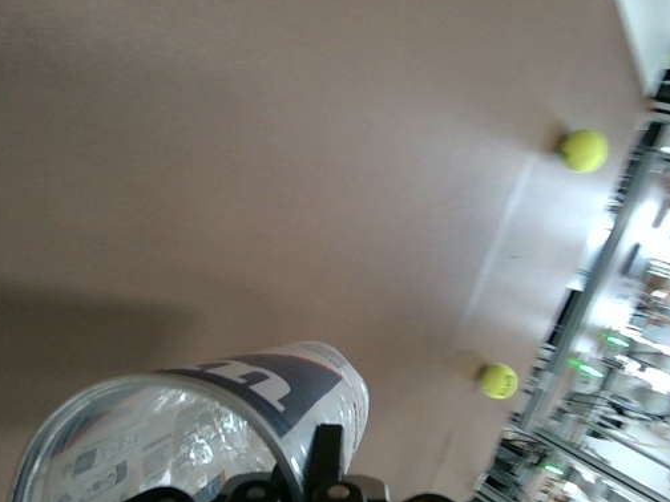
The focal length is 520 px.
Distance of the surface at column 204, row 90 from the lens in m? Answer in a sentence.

The picture puts the surface at column 204, row 90 at a depth of 0.288 meters.

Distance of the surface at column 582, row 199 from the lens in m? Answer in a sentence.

The picture puts the surface at column 582, row 199 at a depth of 1.167 meters.

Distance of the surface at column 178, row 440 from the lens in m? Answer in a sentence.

The picture puts the surface at column 178, row 440 at a depth of 0.213 meters.

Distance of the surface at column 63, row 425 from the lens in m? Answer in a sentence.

The picture puts the surface at column 63, row 425 at a depth of 0.162 meters.

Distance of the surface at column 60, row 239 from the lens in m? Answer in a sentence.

The picture puts the surface at column 60, row 239 at a depth of 0.255 meters.

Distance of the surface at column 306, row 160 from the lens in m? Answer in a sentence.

The picture puts the surface at column 306, row 160 at a depth of 0.375 meters.

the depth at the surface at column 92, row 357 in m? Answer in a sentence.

From the look of it, the surface at column 92, row 357 is 0.294 meters from the camera.

